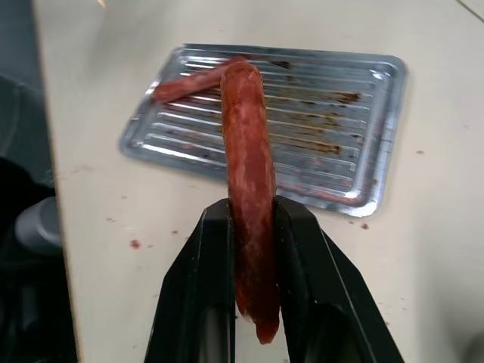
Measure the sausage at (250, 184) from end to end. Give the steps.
Actual size ≈ 8.9 cm
Edge pixels: (241, 62), (263, 343)
Size in pixels = √((263 − 241)² + (343 − 62)²) = 282 px
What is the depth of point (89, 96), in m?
0.326
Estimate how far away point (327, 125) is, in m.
0.234
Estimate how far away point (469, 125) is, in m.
0.212
